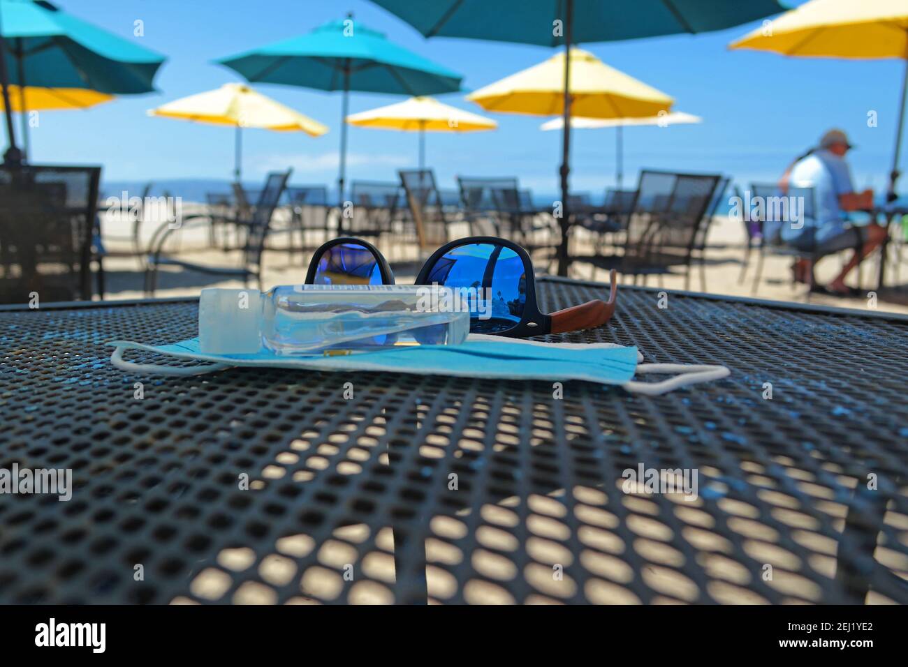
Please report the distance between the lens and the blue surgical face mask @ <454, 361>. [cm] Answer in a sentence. The blue surgical face mask @ <454, 361> lies at roughly 27.7 centimetres from the camera.
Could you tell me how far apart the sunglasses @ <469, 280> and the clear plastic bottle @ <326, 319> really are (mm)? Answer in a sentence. The vector from the sunglasses @ <469, 280> to the clear plastic bottle @ <326, 319> has a length of 68 millimetres.
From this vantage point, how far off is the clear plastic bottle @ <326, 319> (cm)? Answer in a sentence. From the lens, the clear plastic bottle @ <326, 319> is about 29.9 centimetres away.
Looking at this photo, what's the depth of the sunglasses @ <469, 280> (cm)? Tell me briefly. The sunglasses @ <469, 280> appears at a camera distance of 33.8 centimetres.
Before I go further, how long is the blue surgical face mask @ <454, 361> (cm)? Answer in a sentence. Physically, the blue surgical face mask @ <454, 361> is about 20.6 centimetres in length.
